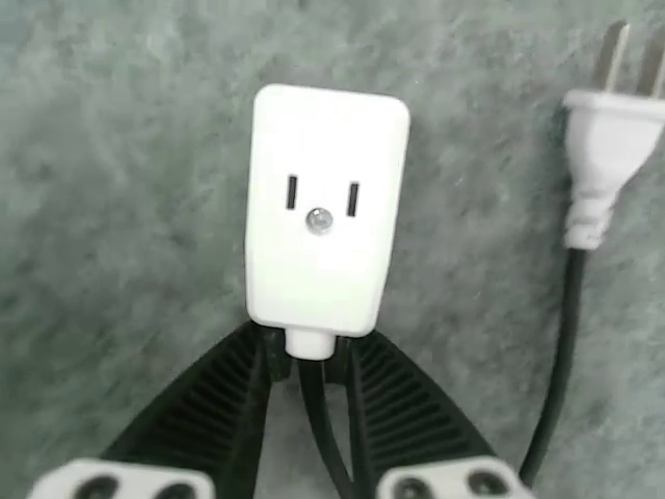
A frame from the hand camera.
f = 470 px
**Question:** Farther one, the white outlet socket at (323, 214) or the surface at (106, 411)?
**Answer:** The surface at (106, 411) sits farther back.

**Question:** Looking at this photo, what's the depth of the white two-prong plug at (605, 130)?
**Answer:** Looks like 11.0cm.

**Question:** Say the depth of the surface at (153, 349).
**Answer:** I'd say 11.5cm.

**Question:** If I'm looking through this camera, how far away is the surface at (608, 122)?
**Answer:** The depth is 11.0cm.

**Question:** Judging by depth only, is the surface at (522, 117) nearer to the viewer than the surface at (476, 406)?
**Answer:** yes

**Question:** What's the camera's distance to the surface at (508, 157)?
**Answer:** The surface at (508, 157) sits about 11.5cm away.

**Question:** So how far is the surface at (493, 287) from the surface at (522, 117)?
**Answer:** Close to 4.3cm.

